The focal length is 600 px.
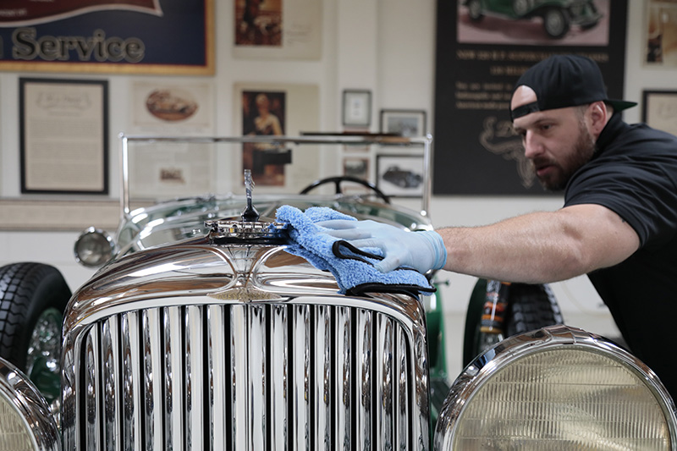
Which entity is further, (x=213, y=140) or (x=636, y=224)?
(x=213, y=140)

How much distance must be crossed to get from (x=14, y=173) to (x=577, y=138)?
4687 mm

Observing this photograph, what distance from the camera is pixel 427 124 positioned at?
207 inches

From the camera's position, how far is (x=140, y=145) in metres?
5.46

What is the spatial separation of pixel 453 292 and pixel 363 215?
3.57 m

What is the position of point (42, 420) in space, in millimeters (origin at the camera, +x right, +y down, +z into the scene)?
(-449, 295, 904)

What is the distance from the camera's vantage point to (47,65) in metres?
4.91

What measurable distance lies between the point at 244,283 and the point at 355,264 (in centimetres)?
18

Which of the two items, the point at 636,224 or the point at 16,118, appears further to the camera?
the point at 16,118

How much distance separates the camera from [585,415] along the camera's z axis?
0.92 metres

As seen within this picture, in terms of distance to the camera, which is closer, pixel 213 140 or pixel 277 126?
pixel 213 140

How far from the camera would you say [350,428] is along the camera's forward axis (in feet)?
3.27

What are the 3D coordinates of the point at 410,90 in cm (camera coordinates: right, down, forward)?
(62, -118, 520)

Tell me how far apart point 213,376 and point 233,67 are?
14.6 ft

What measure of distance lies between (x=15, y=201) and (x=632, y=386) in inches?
201

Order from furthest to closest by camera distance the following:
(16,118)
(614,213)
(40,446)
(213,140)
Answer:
(16,118) > (213,140) > (614,213) > (40,446)

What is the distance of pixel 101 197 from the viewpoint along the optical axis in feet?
16.5

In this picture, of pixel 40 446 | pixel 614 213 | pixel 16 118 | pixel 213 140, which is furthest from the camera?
pixel 16 118

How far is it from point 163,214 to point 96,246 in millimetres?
247

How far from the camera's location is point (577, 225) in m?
1.15

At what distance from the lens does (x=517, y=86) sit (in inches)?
71.1

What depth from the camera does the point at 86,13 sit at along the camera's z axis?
492cm

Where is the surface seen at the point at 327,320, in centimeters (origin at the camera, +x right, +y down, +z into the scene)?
(-2, 15, 97)
